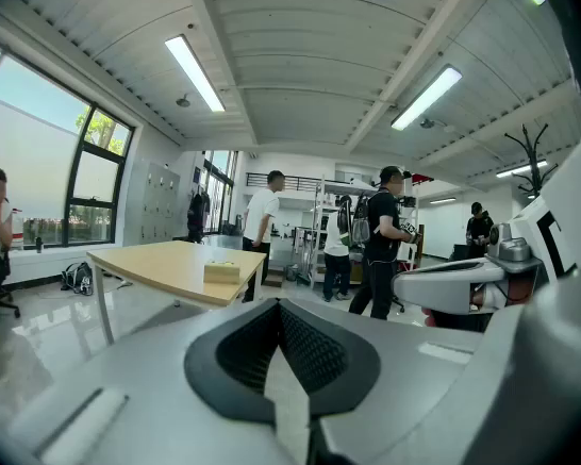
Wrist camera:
From the viewpoint of this photo, pixel (332, 111) is 2.02 metres away.
The distance of pixel (139, 138) from pixel (253, 126) is about 2.01 metres.
Relative to the camera, pixel (209, 266) sits at a depth of 0.62 metres.
Pixel (348, 136) appears at a camera distance of 2.69 metres.
The distance from the camera to pixel (253, 126) is 2.38 metres.
